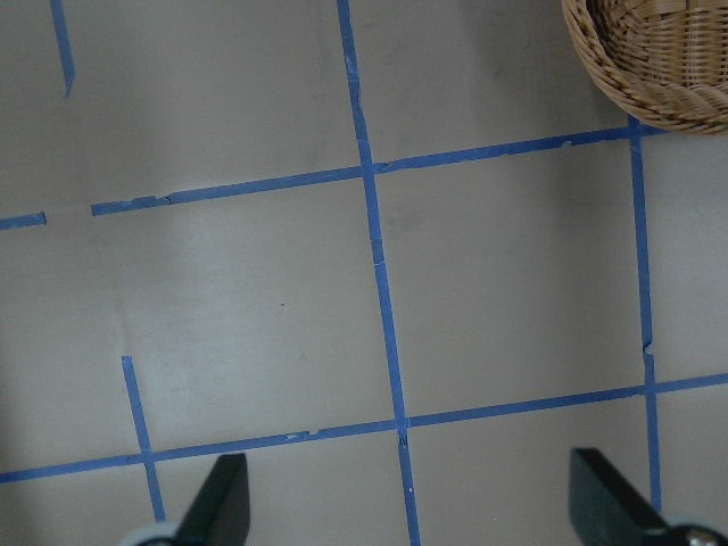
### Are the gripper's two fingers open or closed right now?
Open, spread wide apart

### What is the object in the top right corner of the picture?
It is a woven wicker basket, only partly in view.

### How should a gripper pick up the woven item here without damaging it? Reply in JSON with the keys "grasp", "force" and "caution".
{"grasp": "pinch the rim with one finger inside and one outside", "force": "gentle but firm", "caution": "avoid crushing or snagging the woven strands"}

### Estimate the real-world distance between the wicker basket at (653,68) and the spot at pixel (47,453).
Just about 65 centimetres.

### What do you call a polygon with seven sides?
A heptagon

